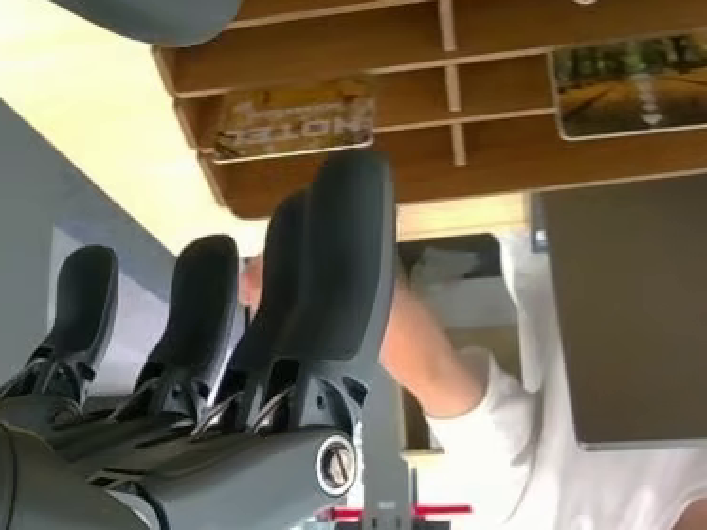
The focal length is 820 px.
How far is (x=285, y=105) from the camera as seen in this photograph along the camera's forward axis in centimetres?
28.8

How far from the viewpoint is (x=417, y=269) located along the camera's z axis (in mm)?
3251

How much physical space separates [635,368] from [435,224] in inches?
13.76

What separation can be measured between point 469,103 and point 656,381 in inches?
6.56

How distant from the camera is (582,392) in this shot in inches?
15.29

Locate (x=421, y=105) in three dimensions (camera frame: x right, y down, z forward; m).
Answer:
(0.024, -0.059, 0.308)

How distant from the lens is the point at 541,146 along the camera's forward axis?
32.2cm

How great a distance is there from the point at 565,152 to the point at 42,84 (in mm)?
320

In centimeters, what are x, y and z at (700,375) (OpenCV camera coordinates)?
(15.3, 5.0, 38.4)

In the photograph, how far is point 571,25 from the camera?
11.09 inches

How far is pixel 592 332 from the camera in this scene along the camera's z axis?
41.0cm

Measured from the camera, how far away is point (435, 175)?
12.99 inches

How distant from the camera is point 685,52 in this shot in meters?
0.275

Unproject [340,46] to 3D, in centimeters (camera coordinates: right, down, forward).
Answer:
(-0.6, -7.8, 29.5)

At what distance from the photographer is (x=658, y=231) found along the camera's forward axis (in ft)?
1.471
